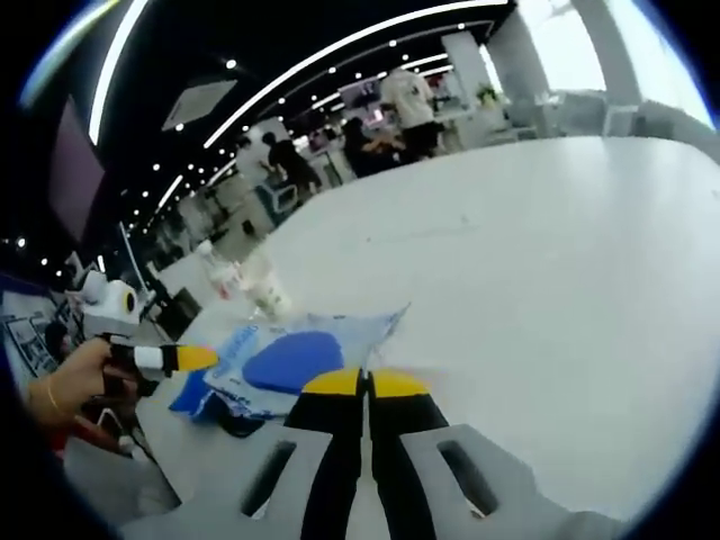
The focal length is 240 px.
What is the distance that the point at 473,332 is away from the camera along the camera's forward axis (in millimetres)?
224

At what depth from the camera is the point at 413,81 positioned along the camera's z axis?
1.911 meters

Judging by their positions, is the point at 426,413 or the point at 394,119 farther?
the point at 394,119

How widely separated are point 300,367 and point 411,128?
2.609 meters

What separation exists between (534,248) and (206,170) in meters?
5.318

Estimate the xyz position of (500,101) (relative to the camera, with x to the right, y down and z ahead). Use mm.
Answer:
(1659, -2013, 2064)

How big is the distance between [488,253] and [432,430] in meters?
0.303

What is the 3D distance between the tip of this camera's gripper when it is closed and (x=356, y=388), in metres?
0.045

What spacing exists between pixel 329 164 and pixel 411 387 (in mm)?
3797

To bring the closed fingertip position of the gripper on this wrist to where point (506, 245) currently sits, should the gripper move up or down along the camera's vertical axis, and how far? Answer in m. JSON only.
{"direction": "up", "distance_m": 0.084}

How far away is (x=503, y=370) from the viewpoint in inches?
6.89

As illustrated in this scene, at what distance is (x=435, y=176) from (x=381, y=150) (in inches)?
71.57

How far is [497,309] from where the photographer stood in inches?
9.08

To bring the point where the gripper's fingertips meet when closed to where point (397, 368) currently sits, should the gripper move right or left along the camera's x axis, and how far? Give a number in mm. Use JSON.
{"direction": "right", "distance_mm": 23}

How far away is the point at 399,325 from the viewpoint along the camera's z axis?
27.7 centimetres

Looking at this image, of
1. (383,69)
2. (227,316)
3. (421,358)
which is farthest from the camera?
(383,69)

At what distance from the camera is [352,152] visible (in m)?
2.292

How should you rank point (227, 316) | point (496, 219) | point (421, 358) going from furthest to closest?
point (227, 316), point (496, 219), point (421, 358)

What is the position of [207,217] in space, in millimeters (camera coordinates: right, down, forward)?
(-3209, -982, 4049)

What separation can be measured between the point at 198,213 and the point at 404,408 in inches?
206.49

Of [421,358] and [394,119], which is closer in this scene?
[421,358]

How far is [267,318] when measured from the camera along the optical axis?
0.408 meters

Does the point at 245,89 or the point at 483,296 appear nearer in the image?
the point at 483,296

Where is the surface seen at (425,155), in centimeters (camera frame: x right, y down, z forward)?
(66.1, -119.3, 234.1)

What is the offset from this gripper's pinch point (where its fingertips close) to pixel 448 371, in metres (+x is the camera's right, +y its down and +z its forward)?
(0.068, 0.046, 0.074)

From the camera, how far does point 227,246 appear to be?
160.39 inches

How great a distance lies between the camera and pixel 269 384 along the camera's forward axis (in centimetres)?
16.6
